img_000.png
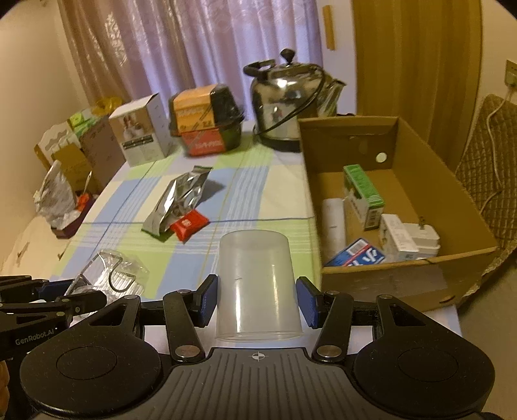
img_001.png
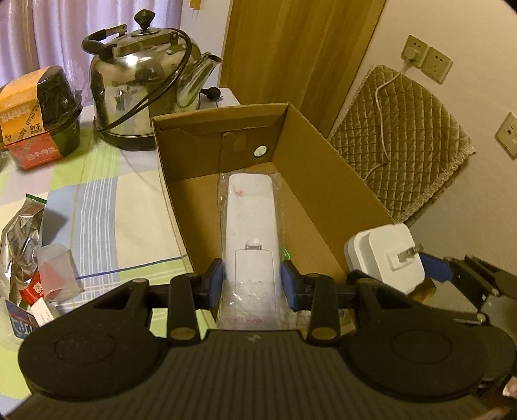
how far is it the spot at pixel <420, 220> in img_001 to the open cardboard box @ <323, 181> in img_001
approx 21.3 inches

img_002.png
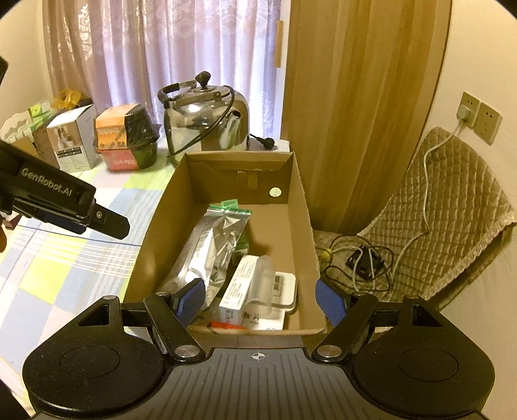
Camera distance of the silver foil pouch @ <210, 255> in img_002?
Approximately 11.9 inches.

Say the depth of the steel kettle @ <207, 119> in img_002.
Approximately 19.4 inches.

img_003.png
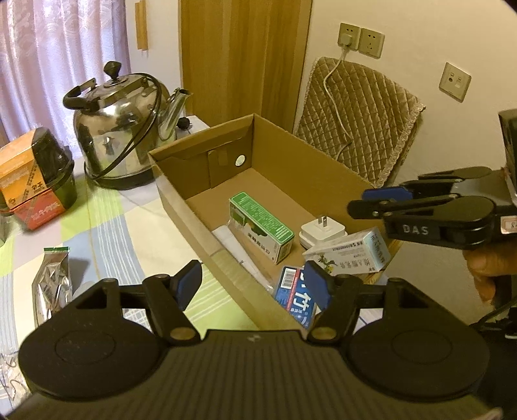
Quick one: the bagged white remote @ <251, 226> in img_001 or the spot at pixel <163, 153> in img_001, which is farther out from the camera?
The spot at pixel <163, 153> in img_001 is further away.

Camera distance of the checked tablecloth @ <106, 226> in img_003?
That's 15.3 inches.

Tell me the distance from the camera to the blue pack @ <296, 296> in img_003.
10.6 inches.

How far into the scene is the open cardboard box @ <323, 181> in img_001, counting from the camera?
Roughly 13.1 inches.

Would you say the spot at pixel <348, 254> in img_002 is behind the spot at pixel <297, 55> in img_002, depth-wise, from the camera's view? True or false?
True

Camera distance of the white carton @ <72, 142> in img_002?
Close to 21.3 inches.

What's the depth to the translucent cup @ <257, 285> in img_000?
Estimated at 5.1 inches.

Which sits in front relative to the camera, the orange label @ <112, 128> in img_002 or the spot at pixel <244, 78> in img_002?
The orange label @ <112, 128> in img_002, by the look of it.

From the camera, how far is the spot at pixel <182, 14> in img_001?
Maybe 36.0 inches.

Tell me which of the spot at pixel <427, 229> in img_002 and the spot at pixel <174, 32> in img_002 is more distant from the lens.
The spot at pixel <174, 32> in img_002 lies farther out.

